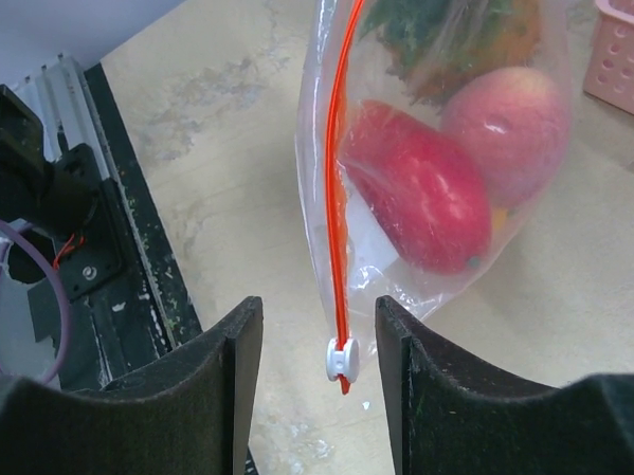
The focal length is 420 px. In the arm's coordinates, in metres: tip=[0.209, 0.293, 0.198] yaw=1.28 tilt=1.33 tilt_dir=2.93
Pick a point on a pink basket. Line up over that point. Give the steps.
Pink basket: pixel (618, 78)
Where the gripper would land: (392, 379)
Offset right in the picture ≈ 0.193 m
Offset up in the picture ≈ 0.207 m
Picture right, in the arm's axes = (cos(yaw), sin(yaw)) = (cos(1.28), sin(1.28)) = (0.287, 0.958)
Picture up, in the arm's axes = (-sin(yaw), cos(yaw)) = (-0.958, 0.287)
Move = offset right * picture right + offset up * picture up = 0.193 * (0.287, 0.958) + 0.207 * (-0.958, 0.287) = (-0.143, 0.244) m
Goal = tip + move = (0.209, 0.293) + (-0.143, 0.244) = (0.066, 0.537) m
Distance to move = sqrt((-0.143)^2 + 0.244^2) = 0.283 m
Already lined up (within 0.02 m)? 0.283 >= 0.02, so no
